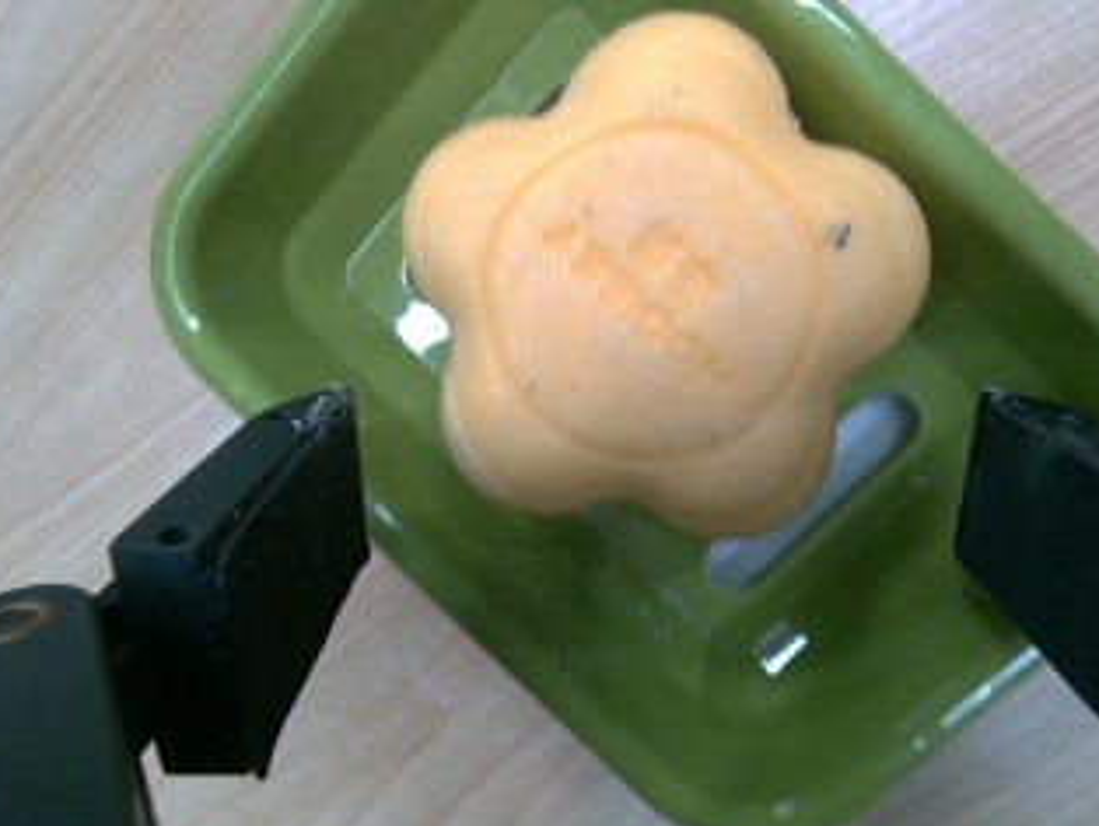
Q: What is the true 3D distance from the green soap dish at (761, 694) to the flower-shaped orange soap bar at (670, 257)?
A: 0.081 meters.
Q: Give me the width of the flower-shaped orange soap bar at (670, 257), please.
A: 0.053 meters.
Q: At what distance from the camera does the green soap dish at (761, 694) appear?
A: 0.127 meters.
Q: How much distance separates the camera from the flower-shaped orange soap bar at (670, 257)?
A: 0.082 meters.
